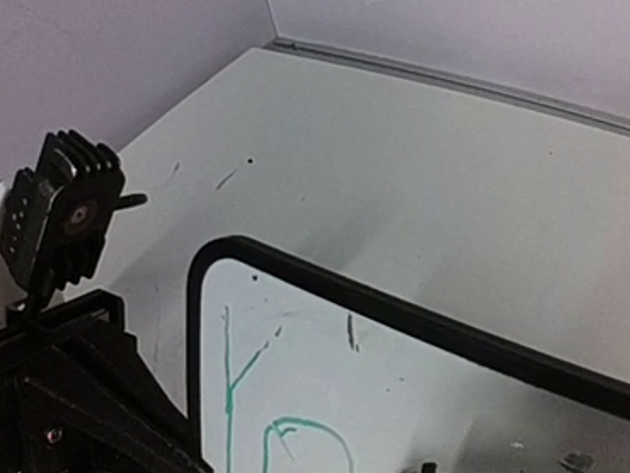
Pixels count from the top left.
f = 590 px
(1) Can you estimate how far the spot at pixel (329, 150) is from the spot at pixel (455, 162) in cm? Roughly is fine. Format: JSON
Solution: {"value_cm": 11}
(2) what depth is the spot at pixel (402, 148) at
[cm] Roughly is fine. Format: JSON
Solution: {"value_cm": 48}
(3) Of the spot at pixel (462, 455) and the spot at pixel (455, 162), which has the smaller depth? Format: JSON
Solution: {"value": "spot at pixel (462, 455)"}
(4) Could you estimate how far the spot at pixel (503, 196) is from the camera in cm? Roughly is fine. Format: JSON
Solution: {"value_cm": 41}
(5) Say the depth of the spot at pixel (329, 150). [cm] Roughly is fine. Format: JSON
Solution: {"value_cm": 50}
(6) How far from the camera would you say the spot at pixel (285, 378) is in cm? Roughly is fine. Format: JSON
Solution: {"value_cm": 15}
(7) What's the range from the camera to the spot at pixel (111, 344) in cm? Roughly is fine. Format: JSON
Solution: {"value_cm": 22}
